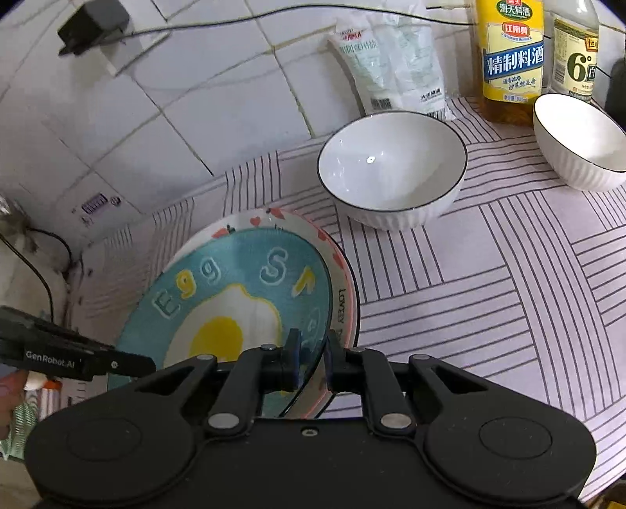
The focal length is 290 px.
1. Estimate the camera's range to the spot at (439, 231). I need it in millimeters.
229
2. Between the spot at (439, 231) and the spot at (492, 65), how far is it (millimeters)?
197
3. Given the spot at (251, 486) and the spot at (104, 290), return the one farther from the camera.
spot at (104, 290)
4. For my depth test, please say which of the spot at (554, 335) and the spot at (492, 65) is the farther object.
spot at (492, 65)
